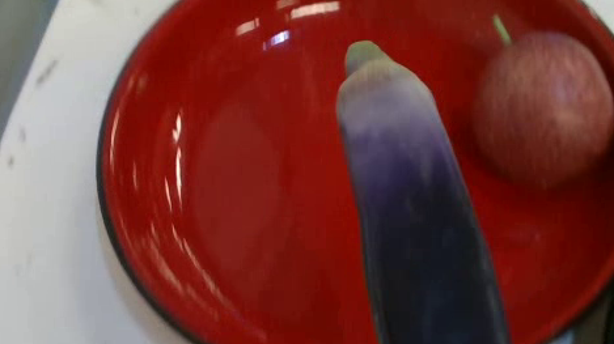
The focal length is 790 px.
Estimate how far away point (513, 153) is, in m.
0.34
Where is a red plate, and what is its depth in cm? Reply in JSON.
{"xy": [215, 206], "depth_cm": 38.1}
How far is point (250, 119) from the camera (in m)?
0.40
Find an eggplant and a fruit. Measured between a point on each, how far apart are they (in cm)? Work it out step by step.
Eggplant: pixel (430, 310), depth ~ 15.5 cm
Fruit: pixel (543, 109), depth ~ 32.6 cm
Gap in the image plane ~ 10.4 cm
Depth gap = 32.6 - 15.5 = 17.1 cm
Distance = sqrt(gap in the image plane**2 + depth gap**2) = sqrt(10.4**2 + 17.1**2) = 20.0 cm
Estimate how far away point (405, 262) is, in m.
0.16
